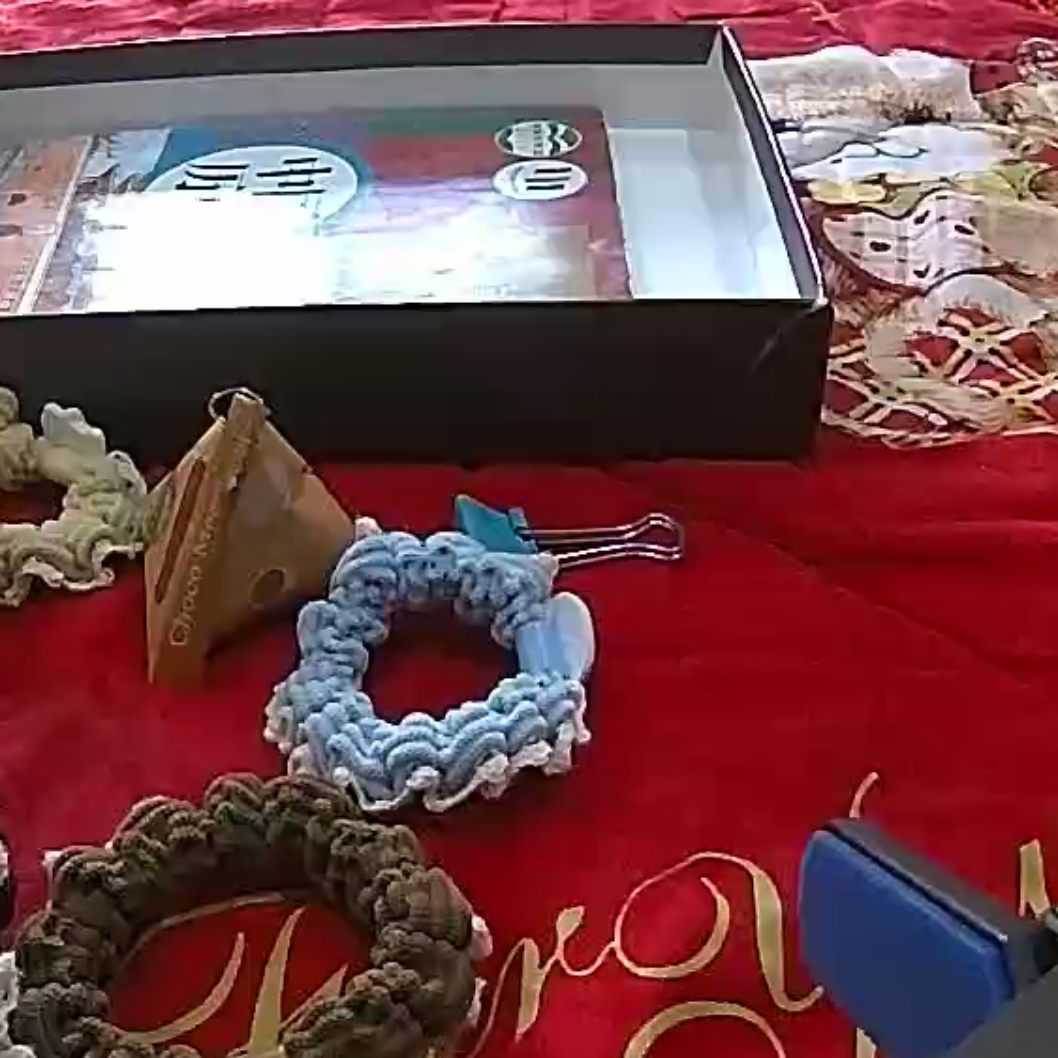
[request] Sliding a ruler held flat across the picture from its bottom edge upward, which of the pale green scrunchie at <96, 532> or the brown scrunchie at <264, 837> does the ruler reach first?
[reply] the brown scrunchie
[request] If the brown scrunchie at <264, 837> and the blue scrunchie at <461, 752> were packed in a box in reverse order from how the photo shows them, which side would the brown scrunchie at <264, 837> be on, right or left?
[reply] right
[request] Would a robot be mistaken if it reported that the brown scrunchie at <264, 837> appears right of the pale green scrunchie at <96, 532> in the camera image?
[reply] no
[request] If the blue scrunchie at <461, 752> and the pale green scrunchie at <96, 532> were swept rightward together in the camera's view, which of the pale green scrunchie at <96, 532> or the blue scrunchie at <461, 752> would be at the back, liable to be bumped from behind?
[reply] the pale green scrunchie
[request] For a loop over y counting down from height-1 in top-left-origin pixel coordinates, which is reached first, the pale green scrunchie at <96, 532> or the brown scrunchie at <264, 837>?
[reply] the brown scrunchie
